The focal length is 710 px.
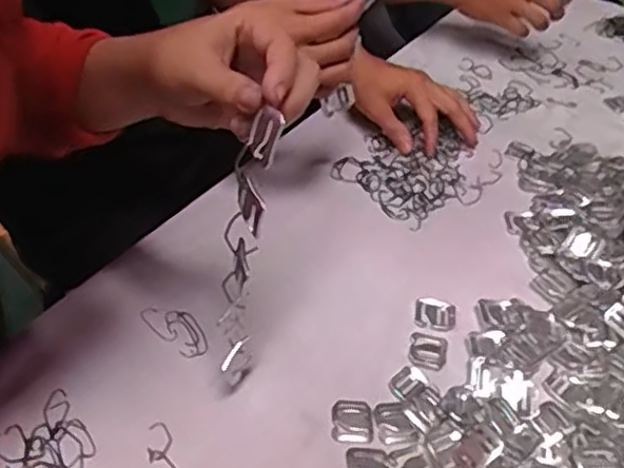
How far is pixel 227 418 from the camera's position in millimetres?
529

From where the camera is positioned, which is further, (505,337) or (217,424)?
(505,337)

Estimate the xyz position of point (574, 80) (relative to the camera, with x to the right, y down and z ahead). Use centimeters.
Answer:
(34.8, -20.4, 96.4)

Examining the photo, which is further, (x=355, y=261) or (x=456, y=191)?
(x=456, y=191)

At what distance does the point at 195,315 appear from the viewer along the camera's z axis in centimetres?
60.6

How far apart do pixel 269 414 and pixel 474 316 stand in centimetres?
20.9

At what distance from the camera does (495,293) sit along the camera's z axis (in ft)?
2.133

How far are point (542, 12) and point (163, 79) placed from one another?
0.679 meters

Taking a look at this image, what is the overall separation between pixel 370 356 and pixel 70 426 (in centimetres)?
24.1

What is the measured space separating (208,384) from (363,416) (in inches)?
4.78

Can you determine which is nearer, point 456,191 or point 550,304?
point 550,304

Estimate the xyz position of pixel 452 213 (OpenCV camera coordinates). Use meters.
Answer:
(0.144, -0.021, 0.736)

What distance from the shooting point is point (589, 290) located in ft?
2.152

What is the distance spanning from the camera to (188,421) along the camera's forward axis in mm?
521

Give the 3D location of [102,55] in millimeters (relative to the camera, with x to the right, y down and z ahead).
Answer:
(-139, -119, 465)

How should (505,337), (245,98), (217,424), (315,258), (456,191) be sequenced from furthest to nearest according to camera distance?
(456,191), (315,258), (505,337), (217,424), (245,98)

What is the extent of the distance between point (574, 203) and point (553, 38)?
0.396 m

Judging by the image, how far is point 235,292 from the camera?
470 millimetres

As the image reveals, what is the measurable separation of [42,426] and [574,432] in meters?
0.395

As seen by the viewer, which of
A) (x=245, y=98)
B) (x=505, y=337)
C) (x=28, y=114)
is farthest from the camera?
(x=505, y=337)

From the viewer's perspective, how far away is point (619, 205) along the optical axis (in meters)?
0.743

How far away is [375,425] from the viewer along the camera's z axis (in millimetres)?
539

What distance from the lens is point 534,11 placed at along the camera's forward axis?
36.21 inches
